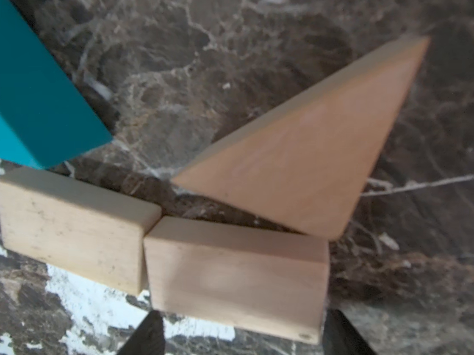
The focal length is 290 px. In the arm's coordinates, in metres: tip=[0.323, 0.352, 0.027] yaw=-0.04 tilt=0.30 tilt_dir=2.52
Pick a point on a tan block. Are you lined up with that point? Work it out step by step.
Tan block: at (74, 225)
Where the gripper would land: (244, 328)
Gap right in the picture ~ -0.061 m
Gap up in the picture ~ 0.028 m
Picture right, in the arm's axes = (cos(yaw), sin(yaw)) = (cos(-0.04), sin(-0.04)) = (0.999, -0.040)
Picture up, in the arm's axes = (-sin(yaw), cos(yaw)) = (0.040, 0.999)
Move = gap right * picture right + gap up * picture up = -0.061 * (0.999, -0.040) + 0.028 * (0.040, 0.999) = (-0.060, 0.030) m
Goal = tip + move = (0.323, 0.352) + (-0.060, 0.030) = (0.263, 0.382) m
Distance to move = sqrt((-0.060)**2 + 0.030**2) = 0.067 m
Lined up (within 0.02 m)? 0.067 >= 0.02, so no
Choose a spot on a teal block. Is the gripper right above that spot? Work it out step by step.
Teal block: at (1, 103)
Where the gripper would land: (244, 328)
Gap right in the picture ~ -0.061 m
Gap up in the picture ~ 0.069 m
Picture right, in the arm's axes = (cos(yaw), sin(yaw)) = (cos(-0.04), sin(-0.04)) = (0.999, -0.040)
Picture up, in the arm's axes = (-sin(yaw), cos(yaw)) = (0.040, 0.999)
Move = gap right * picture right + gap up * picture up = -0.061 * (0.999, -0.040) + 0.069 * (0.040, 0.999) = (-0.058, 0.071) m
Goal = tip + move = (0.323, 0.352) + (-0.058, 0.071) = (0.265, 0.423) m
Distance to move = sqrt((-0.058)**2 + 0.071**2) = 0.092 m
Lined up (within 0.02 m)? 0.092 >= 0.02, so no
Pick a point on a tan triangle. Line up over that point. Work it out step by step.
Tan triangle: at (289, 169)
Where the gripper would land: (244, 328)
Gap right in the picture ~ 0.014 m
Gap up in the picture ~ 0.058 m
Picture right, in the arm's axes = (cos(yaw), sin(yaw)) = (cos(-0.04), sin(-0.04)) = (0.999, -0.040)
Picture up, in the arm's axes = (-sin(yaw), cos(yaw)) = (0.040, 0.999)
Move = gap right * picture right + gap up * picture up = 0.014 * (0.999, -0.040) + 0.058 * (0.040, 0.999) = (0.016, 0.057) m
Goal = tip + move = (0.323, 0.352) + (0.016, 0.057) = (0.339, 0.409) m
Distance to move = sqrt(0.016**2 + 0.057**2) = 0.059 m
Already lined up (within 0.02 m)? 0.059 >= 0.02, so no
